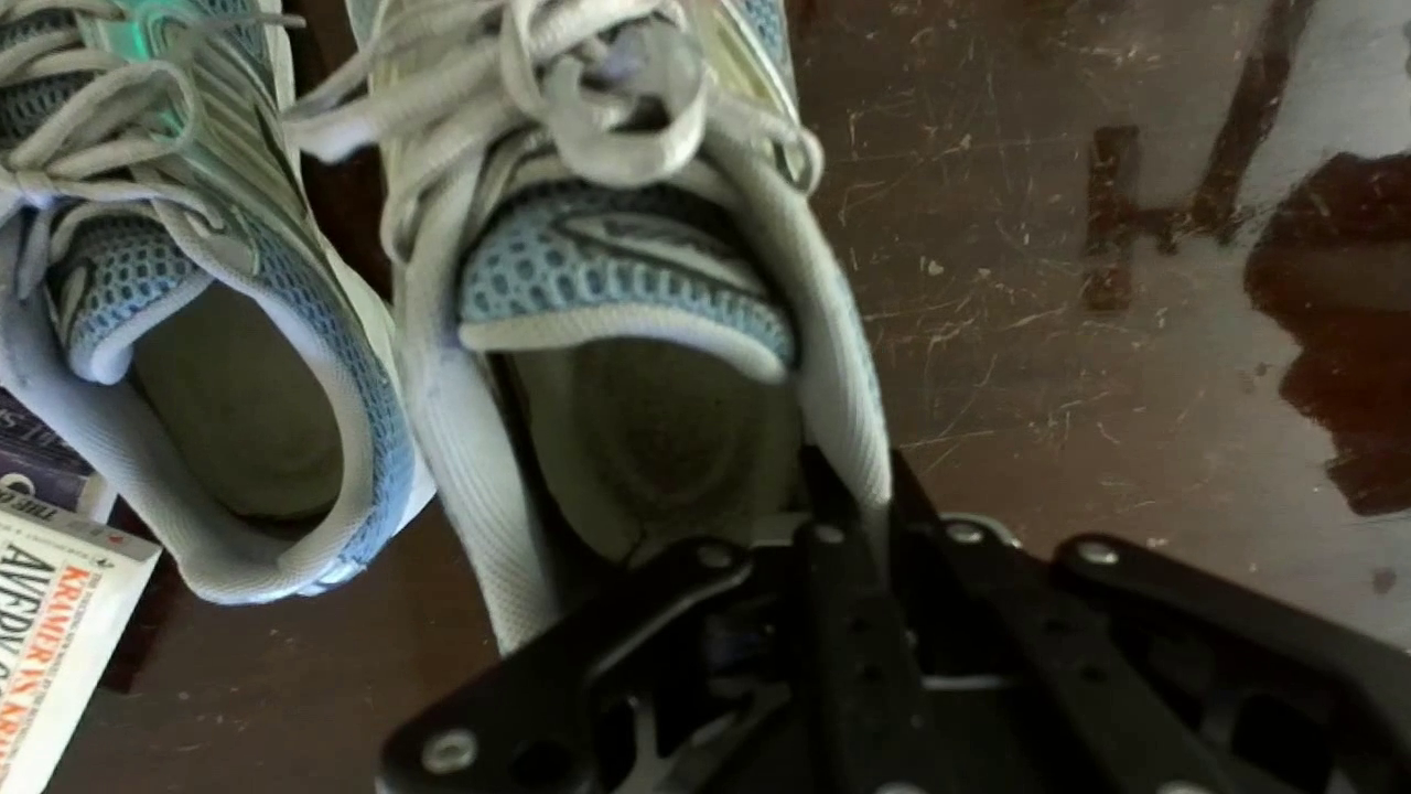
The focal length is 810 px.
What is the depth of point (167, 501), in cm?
23.8
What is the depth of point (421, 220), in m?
0.12
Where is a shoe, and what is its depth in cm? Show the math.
Pixel: (604, 244)
Edge pixels: (400, 335), (809, 210)
Apparent size = √((809 − 400)² + (335 − 210)²) = 428 px
Physical size ≈ 6.6 cm
Distance = focal length × physical size / apparent size = 810 × 6.6 / 428 = 12.5 cm
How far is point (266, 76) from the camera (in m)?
0.24
